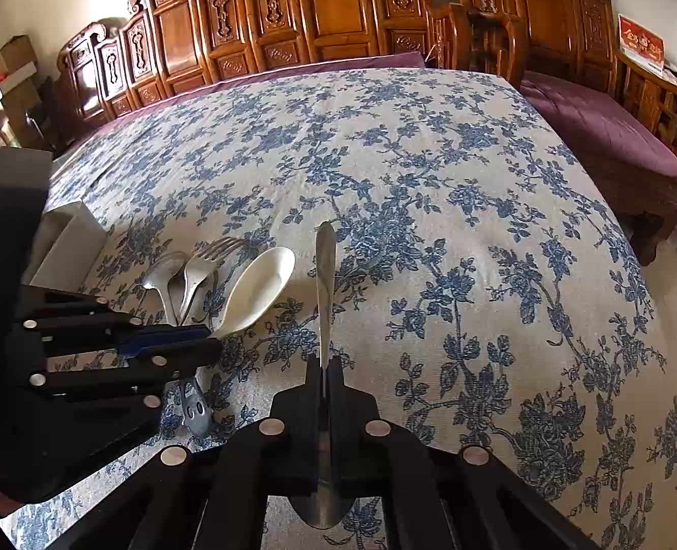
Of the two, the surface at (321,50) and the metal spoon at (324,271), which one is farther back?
surface at (321,50)
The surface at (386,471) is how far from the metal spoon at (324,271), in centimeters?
10.2
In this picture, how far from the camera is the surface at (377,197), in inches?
9.8
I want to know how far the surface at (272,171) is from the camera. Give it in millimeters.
297
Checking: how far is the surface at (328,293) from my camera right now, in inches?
5.8
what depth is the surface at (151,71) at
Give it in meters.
1.057
